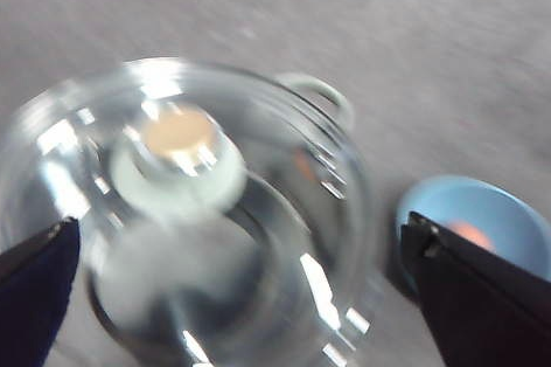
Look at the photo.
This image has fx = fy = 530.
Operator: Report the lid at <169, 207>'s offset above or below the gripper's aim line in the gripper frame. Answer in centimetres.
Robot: Down by 6.7 centimetres.
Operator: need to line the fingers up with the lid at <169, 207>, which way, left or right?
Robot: Left.
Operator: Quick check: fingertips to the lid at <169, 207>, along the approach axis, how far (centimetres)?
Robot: 13.1 centimetres.
